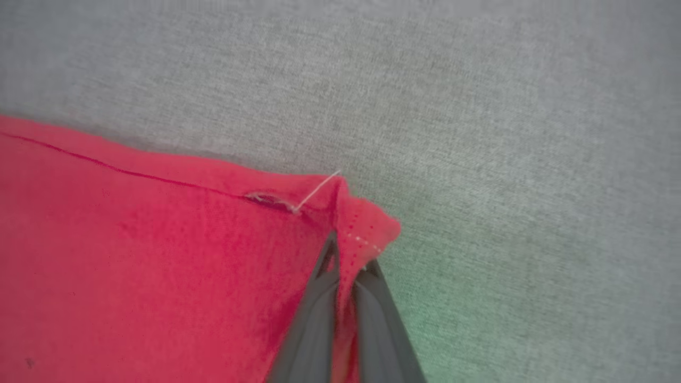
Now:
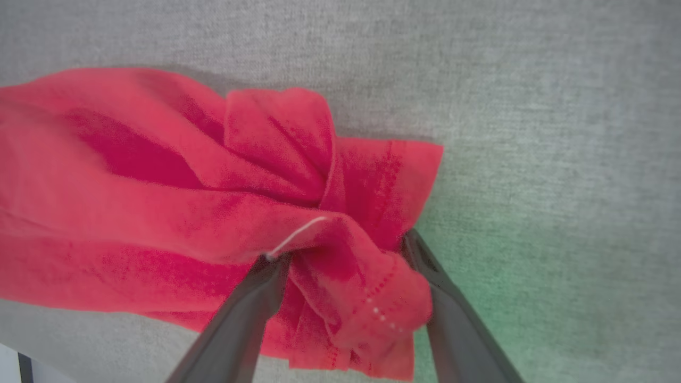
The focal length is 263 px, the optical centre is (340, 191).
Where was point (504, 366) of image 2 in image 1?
on the gripper
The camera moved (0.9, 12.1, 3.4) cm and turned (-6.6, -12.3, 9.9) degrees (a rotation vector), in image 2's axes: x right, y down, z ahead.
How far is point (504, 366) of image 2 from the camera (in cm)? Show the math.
In image 1: it moves with the camera, so can't triangulate
Estimated depth ≈ 5.4 cm
